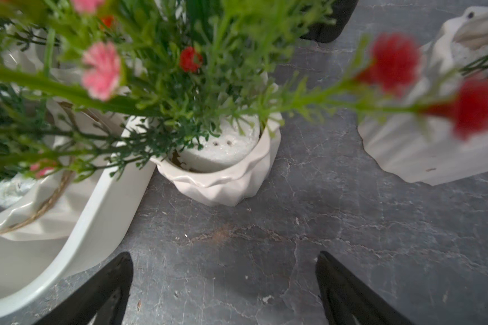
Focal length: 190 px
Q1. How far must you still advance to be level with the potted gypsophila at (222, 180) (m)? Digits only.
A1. 0.021

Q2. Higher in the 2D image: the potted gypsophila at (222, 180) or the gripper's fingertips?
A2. The potted gypsophila at (222, 180)

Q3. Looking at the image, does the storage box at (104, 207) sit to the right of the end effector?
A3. No

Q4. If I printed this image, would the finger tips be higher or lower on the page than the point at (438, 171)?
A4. Lower

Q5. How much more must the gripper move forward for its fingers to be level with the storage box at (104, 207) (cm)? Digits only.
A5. 2.9

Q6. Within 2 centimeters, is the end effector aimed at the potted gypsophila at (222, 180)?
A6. No

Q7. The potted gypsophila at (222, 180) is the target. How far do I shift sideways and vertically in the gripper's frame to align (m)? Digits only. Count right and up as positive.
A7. -0.002, 0.035

